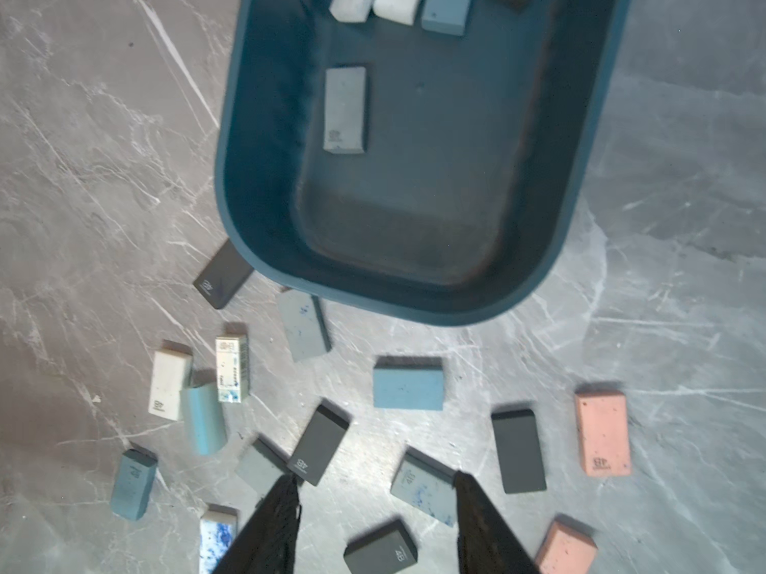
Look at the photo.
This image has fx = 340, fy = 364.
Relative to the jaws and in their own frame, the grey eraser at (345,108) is 2.1 centimeters left, 9.1 centimeters up and 17.1 centimeters forward.
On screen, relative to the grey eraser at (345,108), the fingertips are lower.
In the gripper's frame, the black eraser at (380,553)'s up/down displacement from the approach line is 15.5 centimeters down.
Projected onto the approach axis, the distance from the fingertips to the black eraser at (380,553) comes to 7.0 centimeters.
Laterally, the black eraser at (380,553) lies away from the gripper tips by 0.2 centimeters right.
